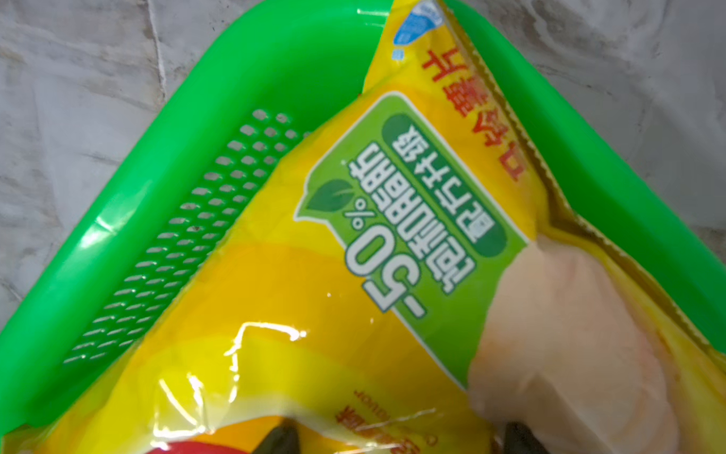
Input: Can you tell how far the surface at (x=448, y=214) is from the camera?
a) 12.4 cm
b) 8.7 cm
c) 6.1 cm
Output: b
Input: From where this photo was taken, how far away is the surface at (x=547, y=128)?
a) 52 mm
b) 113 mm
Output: b
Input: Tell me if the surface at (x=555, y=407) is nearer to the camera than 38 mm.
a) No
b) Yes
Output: a
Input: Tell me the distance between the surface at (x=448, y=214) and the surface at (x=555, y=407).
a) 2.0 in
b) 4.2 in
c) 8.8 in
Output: a
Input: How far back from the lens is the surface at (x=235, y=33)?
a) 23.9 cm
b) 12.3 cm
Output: b
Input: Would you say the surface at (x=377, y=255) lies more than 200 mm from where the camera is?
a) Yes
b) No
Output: b
